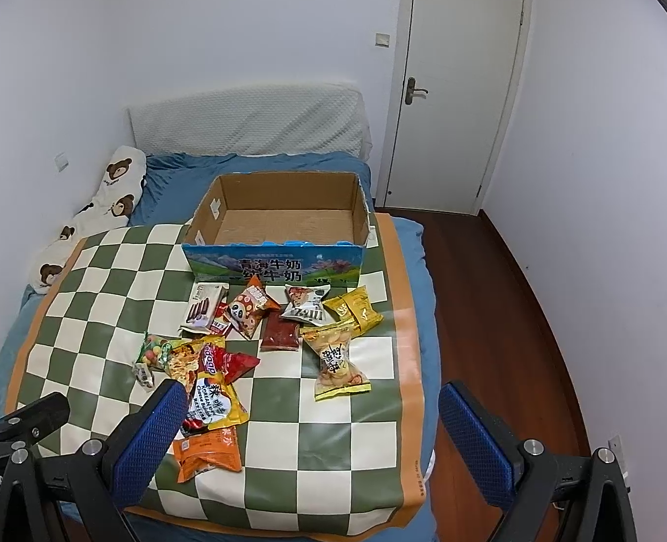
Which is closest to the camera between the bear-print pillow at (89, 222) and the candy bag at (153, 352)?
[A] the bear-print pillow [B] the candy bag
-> [B] the candy bag
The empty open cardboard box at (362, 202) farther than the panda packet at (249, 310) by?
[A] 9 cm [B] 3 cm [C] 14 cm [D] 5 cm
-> [A] 9 cm
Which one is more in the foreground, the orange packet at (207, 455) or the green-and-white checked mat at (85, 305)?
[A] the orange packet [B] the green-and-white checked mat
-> [A] the orange packet
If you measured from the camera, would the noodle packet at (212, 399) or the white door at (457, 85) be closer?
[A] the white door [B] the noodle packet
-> [B] the noodle packet
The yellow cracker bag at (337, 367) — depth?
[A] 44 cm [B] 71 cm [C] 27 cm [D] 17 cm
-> [A] 44 cm
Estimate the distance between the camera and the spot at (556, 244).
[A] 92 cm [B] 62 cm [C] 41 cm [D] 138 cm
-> [D] 138 cm
